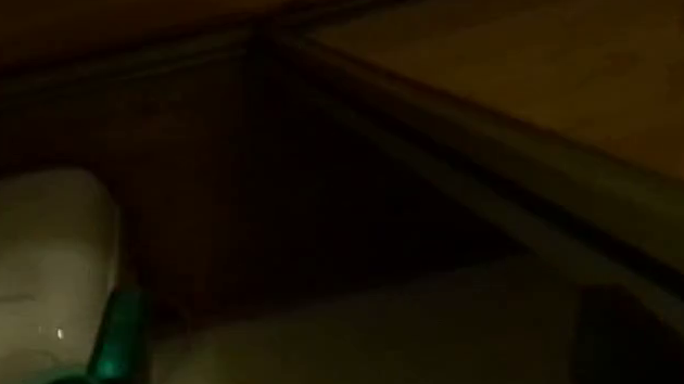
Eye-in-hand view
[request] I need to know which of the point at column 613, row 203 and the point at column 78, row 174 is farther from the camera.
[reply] The point at column 78, row 174.
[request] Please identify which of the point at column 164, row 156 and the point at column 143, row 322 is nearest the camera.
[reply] The point at column 143, row 322.
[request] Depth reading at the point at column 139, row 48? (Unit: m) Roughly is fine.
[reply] 1.03 m.
